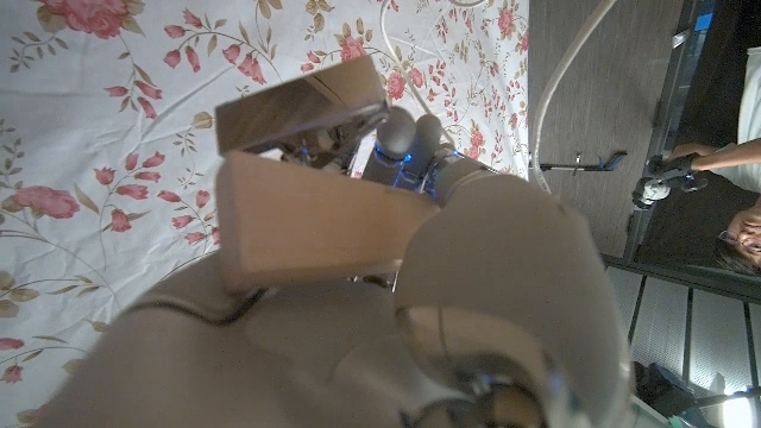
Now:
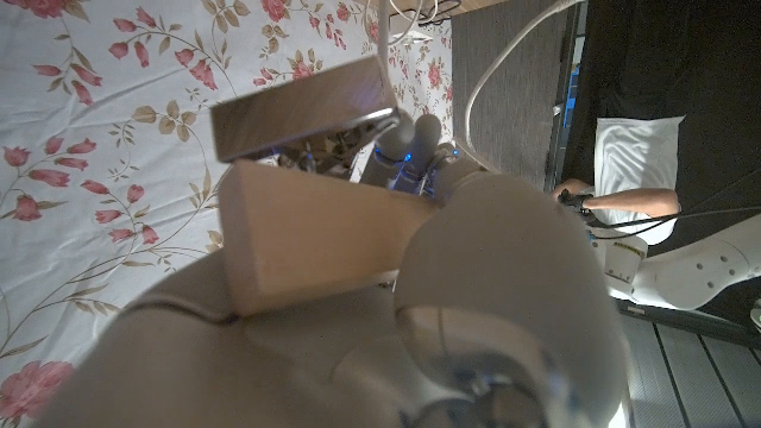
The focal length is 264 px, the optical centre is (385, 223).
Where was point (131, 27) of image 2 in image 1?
[180, 32]
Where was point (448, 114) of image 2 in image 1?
[523, 69]
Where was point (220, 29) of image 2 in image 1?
[263, 15]
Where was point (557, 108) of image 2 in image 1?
[678, 38]
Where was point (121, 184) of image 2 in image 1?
[190, 191]
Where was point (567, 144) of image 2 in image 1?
[692, 85]
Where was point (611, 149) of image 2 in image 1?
out of view
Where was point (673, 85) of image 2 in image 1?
out of view
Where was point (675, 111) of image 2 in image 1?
out of view
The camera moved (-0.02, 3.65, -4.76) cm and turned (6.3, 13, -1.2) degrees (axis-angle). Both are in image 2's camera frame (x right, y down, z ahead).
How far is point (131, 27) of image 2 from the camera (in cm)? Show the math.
Same point in image 1: (180, 32)
Lens distortion: small, but non-square pixels can throw off triangulation
Estimated depth ≈ 33.3 cm
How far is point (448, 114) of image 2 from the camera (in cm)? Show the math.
Same point in image 1: (523, 69)
Lens distortion: small, but non-square pixels can throw off triangulation
Estimated depth ≈ 106.2 cm
